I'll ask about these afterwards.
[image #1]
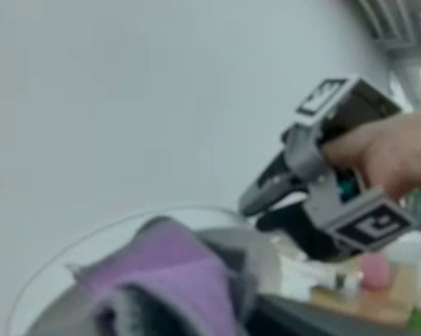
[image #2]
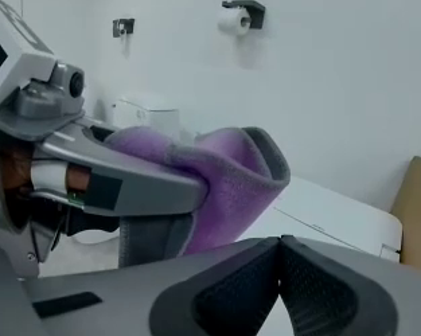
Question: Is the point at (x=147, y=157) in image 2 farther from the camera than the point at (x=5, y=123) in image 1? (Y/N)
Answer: N.

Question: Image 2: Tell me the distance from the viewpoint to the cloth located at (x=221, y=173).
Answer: Around 13.6cm.

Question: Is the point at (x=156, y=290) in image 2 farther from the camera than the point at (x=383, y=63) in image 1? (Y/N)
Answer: N.

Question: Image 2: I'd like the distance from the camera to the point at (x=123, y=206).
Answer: Around 11.8cm.

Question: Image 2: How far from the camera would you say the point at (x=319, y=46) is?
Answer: Around 58.7cm.

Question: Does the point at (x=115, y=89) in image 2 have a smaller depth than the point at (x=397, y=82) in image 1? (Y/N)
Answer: Y.

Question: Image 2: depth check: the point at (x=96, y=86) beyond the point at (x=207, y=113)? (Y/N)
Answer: Y.

